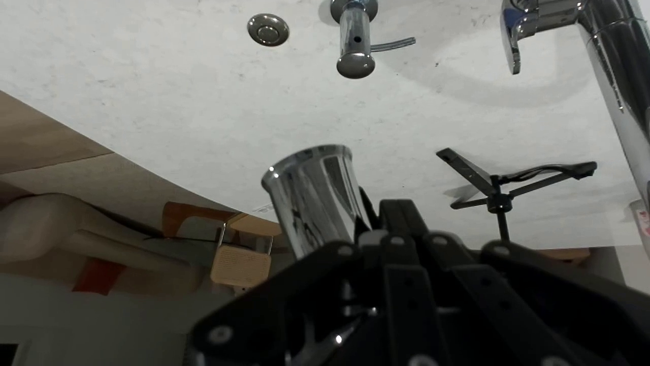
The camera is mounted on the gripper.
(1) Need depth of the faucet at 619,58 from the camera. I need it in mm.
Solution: 268
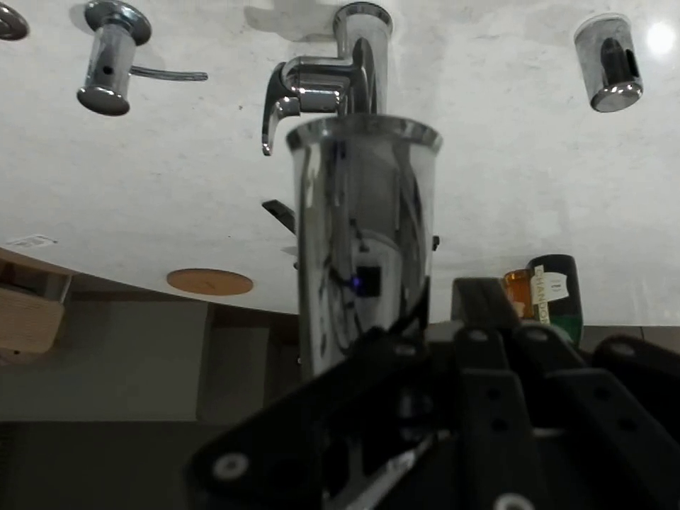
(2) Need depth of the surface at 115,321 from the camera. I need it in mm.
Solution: 4507
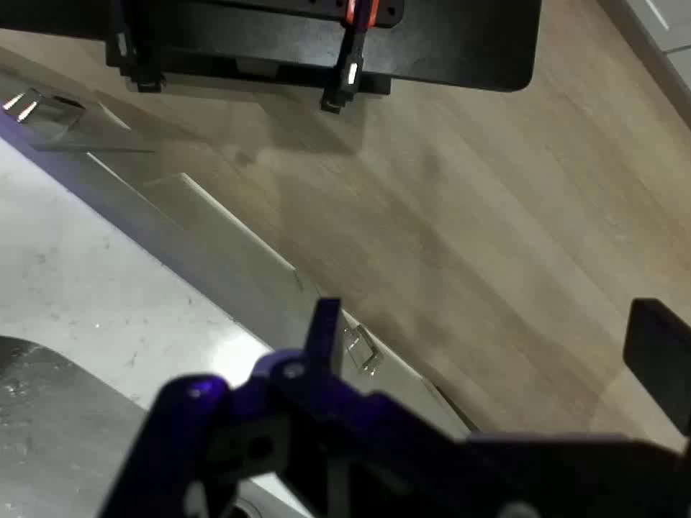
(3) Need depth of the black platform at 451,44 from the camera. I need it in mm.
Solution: 543
